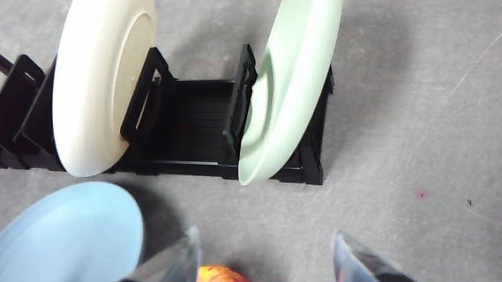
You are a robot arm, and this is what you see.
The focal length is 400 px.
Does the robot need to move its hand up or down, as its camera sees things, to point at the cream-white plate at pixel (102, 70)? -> up
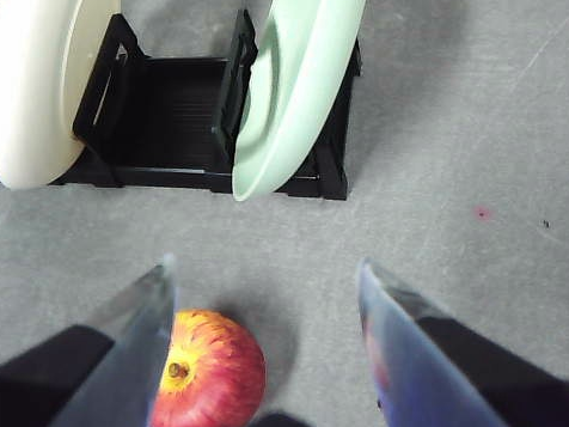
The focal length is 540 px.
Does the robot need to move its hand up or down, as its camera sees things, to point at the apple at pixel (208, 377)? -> down
